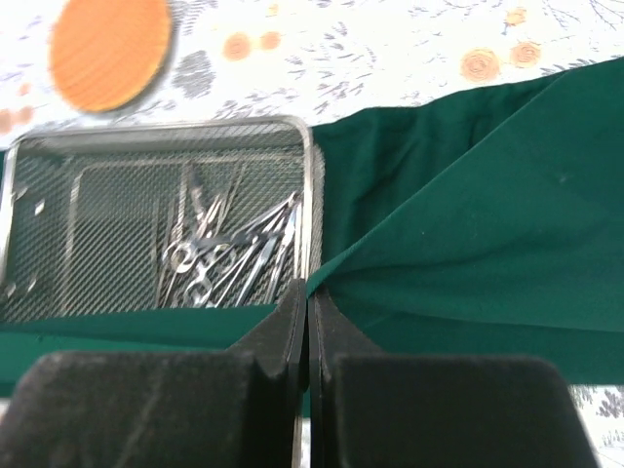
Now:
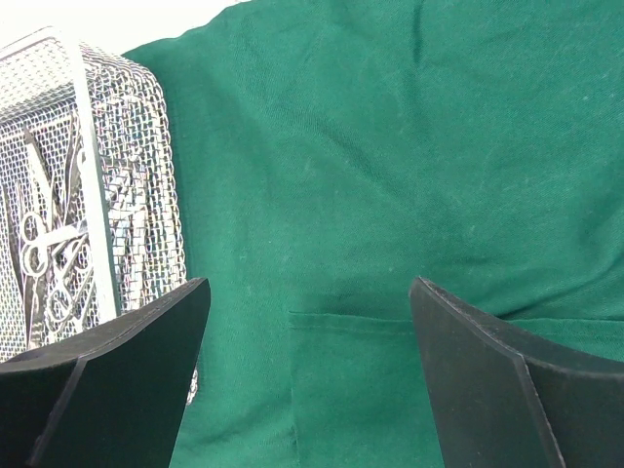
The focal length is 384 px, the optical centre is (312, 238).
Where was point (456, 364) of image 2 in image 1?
on the gripper
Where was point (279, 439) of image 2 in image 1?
hidden
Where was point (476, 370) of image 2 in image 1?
on the gripper
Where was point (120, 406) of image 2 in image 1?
on the gripper
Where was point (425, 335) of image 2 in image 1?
on the gripper
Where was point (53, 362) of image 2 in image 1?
on the gripper
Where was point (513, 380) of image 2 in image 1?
on the gripper
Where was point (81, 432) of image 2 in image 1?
on the gripper
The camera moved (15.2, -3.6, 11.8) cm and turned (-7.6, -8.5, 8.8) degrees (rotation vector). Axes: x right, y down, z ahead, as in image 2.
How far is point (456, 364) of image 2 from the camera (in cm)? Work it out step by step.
In image 1: it moves with the camera, so can't triangulate
Estimated depth ≈ 10.1 cm
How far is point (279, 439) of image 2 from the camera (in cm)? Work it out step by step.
In image 1: hidden, so can't triangulate
Estimated depth ≈ 23.4 cm
